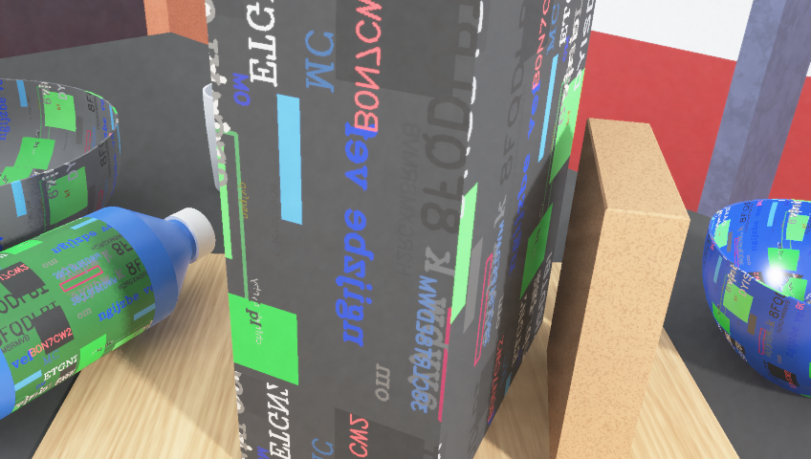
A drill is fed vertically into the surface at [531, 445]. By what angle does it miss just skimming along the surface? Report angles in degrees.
90°
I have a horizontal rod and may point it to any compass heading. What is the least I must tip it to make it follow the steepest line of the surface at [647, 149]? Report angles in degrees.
0°
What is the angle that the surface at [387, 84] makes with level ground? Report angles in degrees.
90°
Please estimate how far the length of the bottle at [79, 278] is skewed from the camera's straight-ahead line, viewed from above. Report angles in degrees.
30°
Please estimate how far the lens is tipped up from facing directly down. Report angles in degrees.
62°
